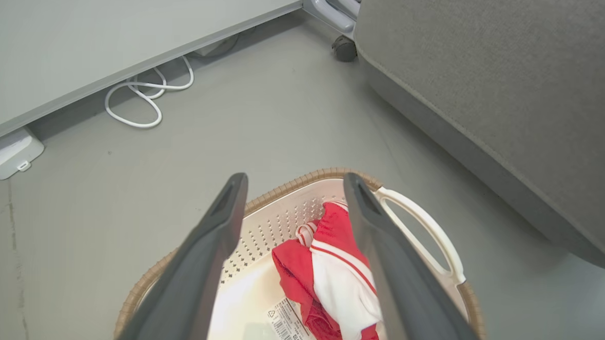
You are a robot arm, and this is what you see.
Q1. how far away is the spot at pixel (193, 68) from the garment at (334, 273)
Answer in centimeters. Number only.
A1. 55.0

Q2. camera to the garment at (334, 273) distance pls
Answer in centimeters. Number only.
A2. 28.4

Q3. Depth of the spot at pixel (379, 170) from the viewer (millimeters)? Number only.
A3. 466

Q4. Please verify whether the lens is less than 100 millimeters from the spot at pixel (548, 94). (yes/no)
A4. No.

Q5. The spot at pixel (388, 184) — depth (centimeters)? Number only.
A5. 45.2

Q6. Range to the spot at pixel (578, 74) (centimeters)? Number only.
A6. 22.4

